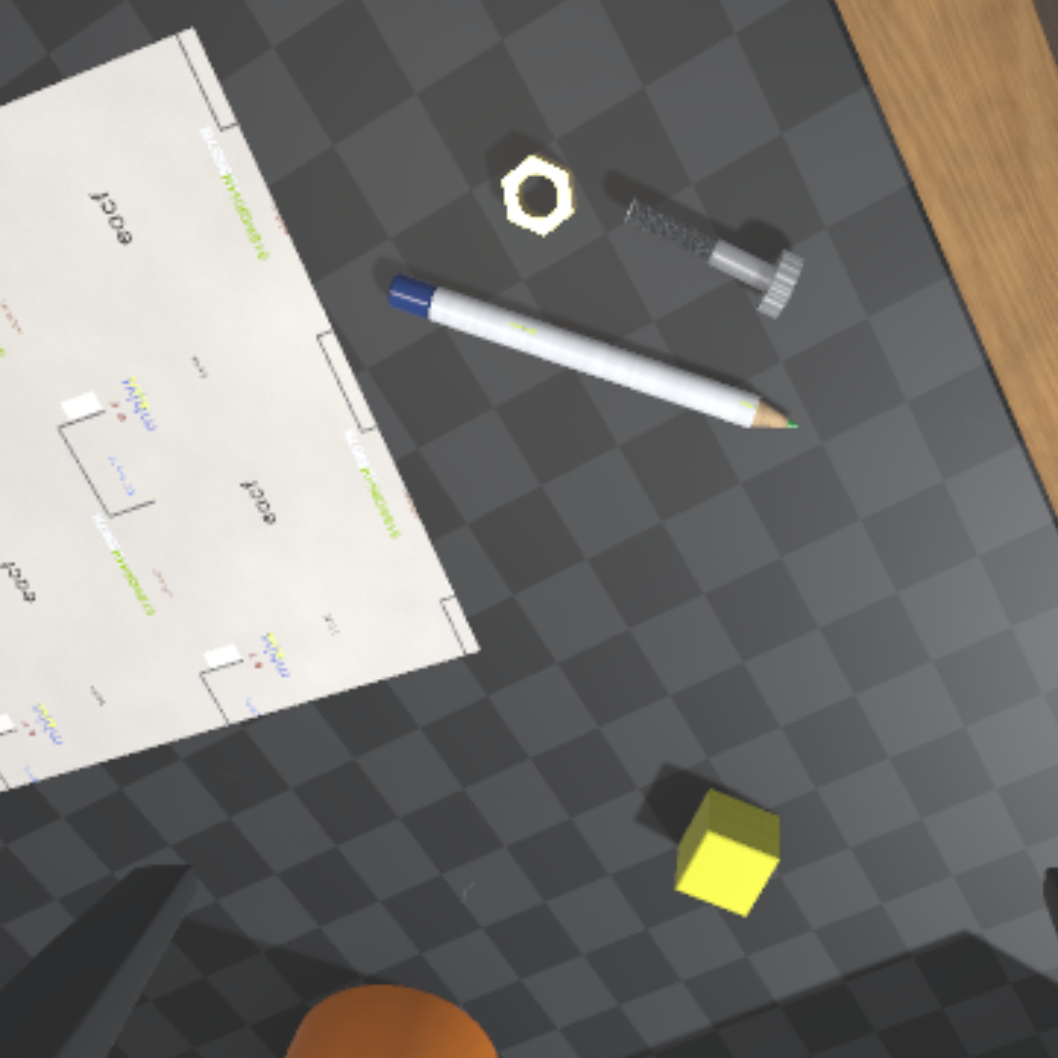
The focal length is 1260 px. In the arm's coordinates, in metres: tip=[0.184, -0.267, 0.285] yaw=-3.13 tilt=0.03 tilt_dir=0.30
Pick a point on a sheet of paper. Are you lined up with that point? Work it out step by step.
Sheet of paper: pixel (60, 458)
Going straight down, the gripper lands at: (712, 303)
Offset right in the picture ≈ -0.220 m
Offset up in the picture ≈ -0.052 m
Picture right, in the arm's axes = (cos(yaw), sin(yaw)) = (cos(-3.13), sin(-3.13)) = (-1.000, -0.012)
Picture up, in the arm's axes = (-sin(yaw), cos(yaw)) = (0.012, -1.000)
Move = offset right * picture right + offset up * picture up = -0.220 * (-1.000, -0.012) + (-0.052) * (0.012, -1.000) = (0.219, 0.055) m
Goal = tip + move = (0.184, -0.267) + (0.219, 0.055) = (0.403, -0.212) m
Length of the move = sqrt(0.219^2 + 0.055^2) = 0.226 m
Lined up (within 0.02 m)? 0.226 >= 0.02, so no
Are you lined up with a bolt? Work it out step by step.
Bolt: pixel (728, 259)
Going straight down, the gripper lands at: (712, 303)
Offset right in the picture ≈ 0.005 m
Offset up in the picture ≈ 0.016 m
Picture right, in the arm's axes = (cos(yaw), sin(yaw)) = (cos(-3.13), sin(-3.13)) = (-1.000, -0.012)
Picture up, in the arm's axes = (-sin(yaw), cos(yaw)) = (0.012, -1.000)
Move = offset right * picture right + offset up * picture up = 0.005 * (-1.000, -0.012) + 0.016 * (0.012, -1.000) = (-0.005, -0.016) m
Goal = tip + move = (0.184, -0.267) + (-0.005, -0.016) = (0.179, -0.283) m
Length of the move = sqrt((-0.005)^2 + (-0.016)^2) = 0.017 m
Lined up (within 0.02 m)? 0.017 < 0.02, so yes
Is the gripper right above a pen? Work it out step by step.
Pen: pixel (581, 353)
Going straight down, the gripper lands at: (712, 303)
Offset right in the picture ≈ -0.040 m
Offset up in the picture ≈ -0.013 m
Picture right, in the arm's axes = (cos(yaw), sin(yaw)) = (cos(-3.13), sin(-3.13)) = (-1.000, -0.012)
Picture up, in the arm's axes = (-sin(yaw), cos(yaw)) = (0.012, -1.000)
Move = offset right * picture right + offset up * picture up = -0.040 * (-1.000, -0.012) + (-0.013) * (0.012, -1.000) = (0.040, 0.013) m
Goal = tip + move = (0.184, -0.267) + (0.040, 0.013) = (0.224, -0.254) m
Length of the move = sqrt(0.040^2 + 0.013^2) = 0.042 m
Lined up (within 0.02 m)? 0.042 >= 0.02, so no
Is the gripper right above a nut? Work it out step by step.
Nut: pixel (520, 203)
Going straight down, the gripper lands at: (712, 303)
Offset right in the picture ≈ -0.057 m
Offset up in the picture ≈ 0.031 m
Picture right, in the arm's axes = (cos(yaw), sin(yaw)) = (cos(-3.13), sin(-3.13)) = (-1.000, -0.012)
Picture up, in the arm's axes = (-sin(yaw), cos(yaw)) = (0.012, -1.000)
Move = offset right * picture right + offset up * picture up = -0.057 * (-1.000, -0.012) + 0.031 * (0.012, -1.000) = (0.057, -0.030) m
Goal = tip + move = (0.184, -0.267) + (0.057, -0.030) = (0.241, -0.297) m
Length of the move = sqrt(0.057^2 + (-0.030)^2) = 0.064 m
Lined up (within 0.02 m)? 0.064 >= 0.02, so no
